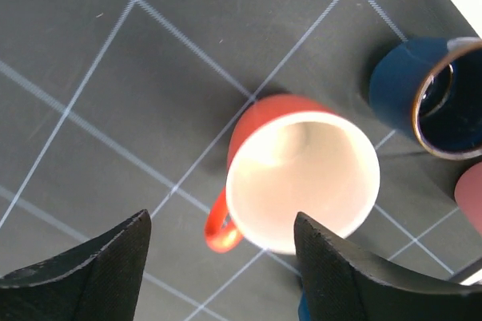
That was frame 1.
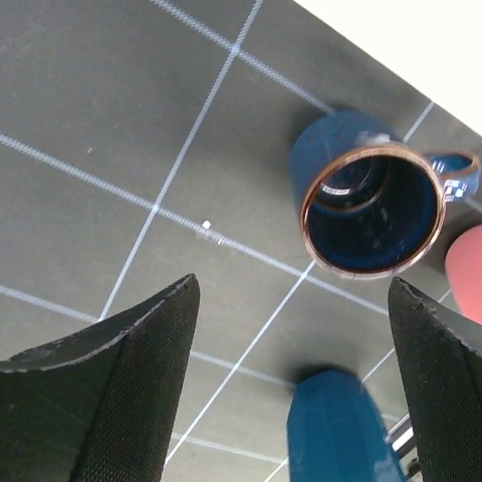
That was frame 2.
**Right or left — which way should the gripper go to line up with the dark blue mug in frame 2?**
Right.

